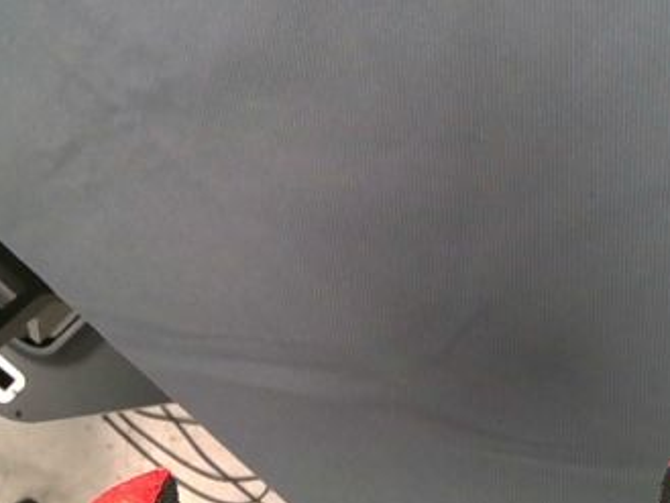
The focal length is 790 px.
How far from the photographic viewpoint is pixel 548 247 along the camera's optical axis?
21.9 cm

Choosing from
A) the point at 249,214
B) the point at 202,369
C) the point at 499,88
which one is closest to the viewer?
the point at 499,88

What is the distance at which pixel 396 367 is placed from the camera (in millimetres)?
239

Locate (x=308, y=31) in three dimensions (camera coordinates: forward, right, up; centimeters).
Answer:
(20.5, -0.7, 5.6)

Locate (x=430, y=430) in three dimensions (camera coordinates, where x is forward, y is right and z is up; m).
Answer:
(0.246, 0.030, -0.057)

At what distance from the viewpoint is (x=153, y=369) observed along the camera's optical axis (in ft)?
0.827

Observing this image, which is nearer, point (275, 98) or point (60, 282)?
point (275, 98)

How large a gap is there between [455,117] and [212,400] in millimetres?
118

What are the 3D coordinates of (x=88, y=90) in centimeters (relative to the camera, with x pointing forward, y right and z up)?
(21.8, -6.7, 4.4)

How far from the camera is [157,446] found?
142.0 cm

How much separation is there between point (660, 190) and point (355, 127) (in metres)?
0.083

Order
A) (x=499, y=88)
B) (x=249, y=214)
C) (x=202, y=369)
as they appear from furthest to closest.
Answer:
(x=202, y=369) → (x=249, y=214) → (x=499, y=88)

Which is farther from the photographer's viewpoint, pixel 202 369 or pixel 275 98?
pixel 202 369

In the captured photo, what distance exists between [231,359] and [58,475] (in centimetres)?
138.6

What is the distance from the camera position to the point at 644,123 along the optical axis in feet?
0.665

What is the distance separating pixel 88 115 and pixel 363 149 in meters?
0.077

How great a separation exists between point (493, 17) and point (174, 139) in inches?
3.59

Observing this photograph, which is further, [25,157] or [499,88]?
[25,157]

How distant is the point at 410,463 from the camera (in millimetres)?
252

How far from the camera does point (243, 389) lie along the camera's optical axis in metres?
0.250

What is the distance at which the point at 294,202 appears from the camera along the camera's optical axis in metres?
0.224

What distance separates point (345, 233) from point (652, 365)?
9.9 cm

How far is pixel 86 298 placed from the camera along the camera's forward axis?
0.805 feet
